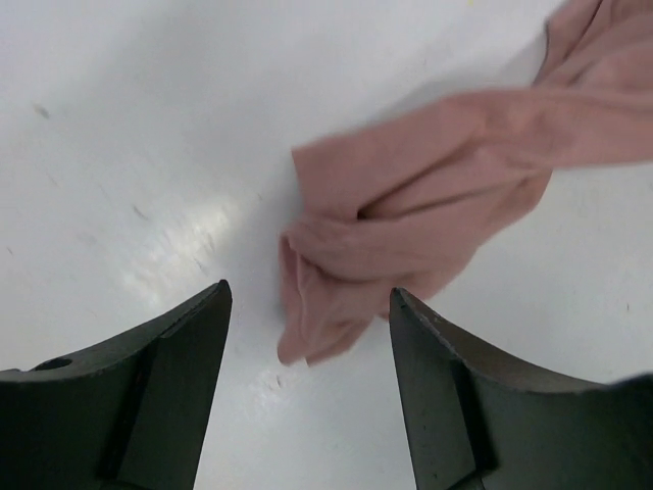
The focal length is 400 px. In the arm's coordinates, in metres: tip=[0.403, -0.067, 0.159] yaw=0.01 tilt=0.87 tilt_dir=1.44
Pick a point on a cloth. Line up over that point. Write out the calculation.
Cloth: pixel (406, 193)
Where the gripper would land: (289, 269)
Offset right in the image ≈ 0.077 m
Offset up in the image ≈ 0.051 m
Image right, in the arm's axes = (cos(yaw), sin(yaw)) = (cos(0.01), sin(0.01)) = (1.000, 0.010)
Image up, in the arm's axes = (-sin(yaw), cos(yaw)) = (-0.010, 1.000)
Move = offset right × image right + offset up × image up = 0.077 × (1.000, 0.010) + 0.051 × (-0.010, 1.000) = (0.076, 0.052) m
Target = tip + move = (0.403, -0.067) + (0.076, 0.052) = (0.479, -0.015) m
Length of the move = √(0.076² + 0.052²) = 0.092 m
Lined up before moving (within 0.02 m)? 0.092 ≥ 0.02, so no
